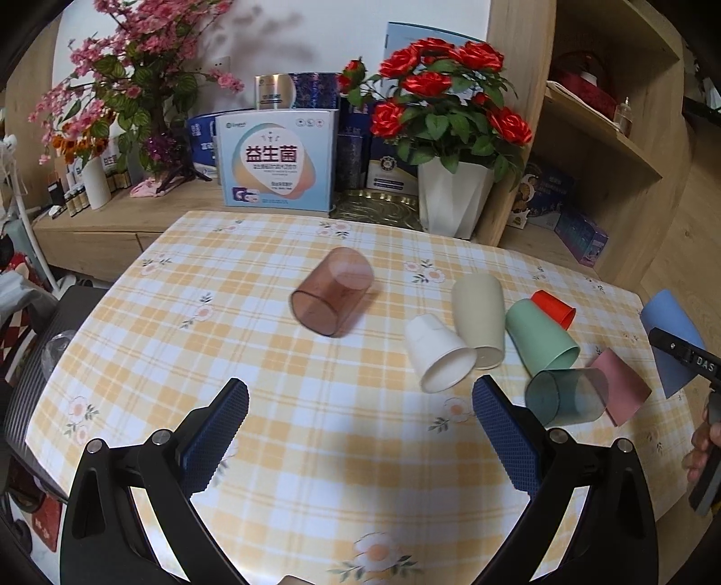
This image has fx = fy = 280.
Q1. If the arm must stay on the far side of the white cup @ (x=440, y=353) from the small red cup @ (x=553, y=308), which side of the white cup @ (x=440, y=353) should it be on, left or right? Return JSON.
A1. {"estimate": "left"}

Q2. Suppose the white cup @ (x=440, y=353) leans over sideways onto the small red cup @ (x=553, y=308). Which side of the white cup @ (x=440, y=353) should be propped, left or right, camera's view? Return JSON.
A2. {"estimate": "right"}

